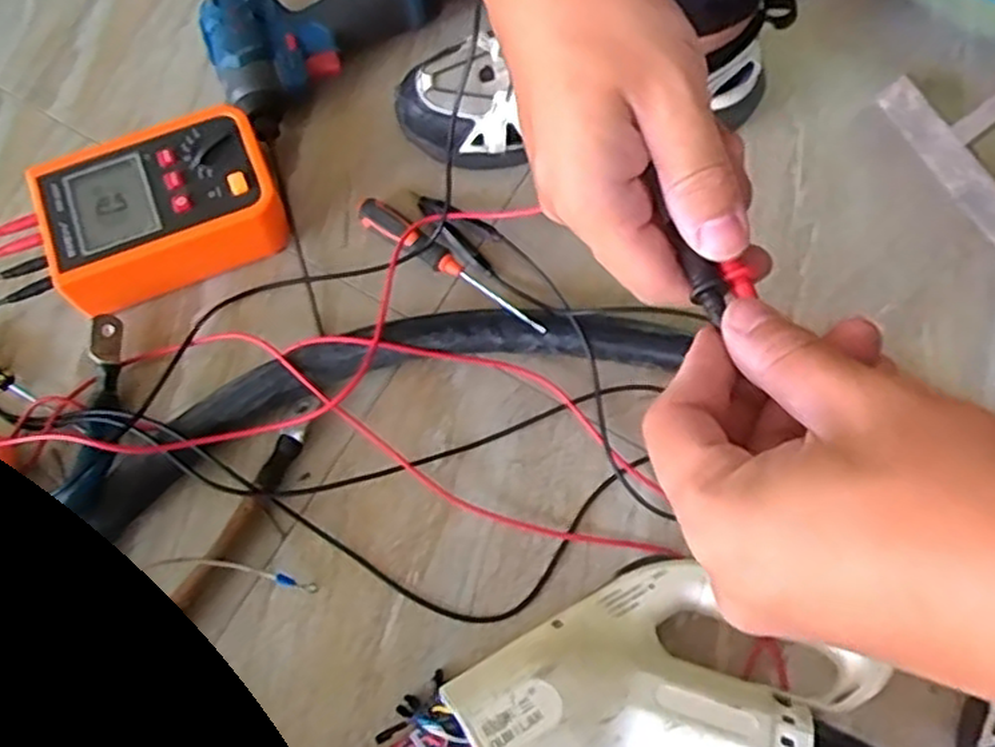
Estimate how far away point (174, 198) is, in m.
0.527
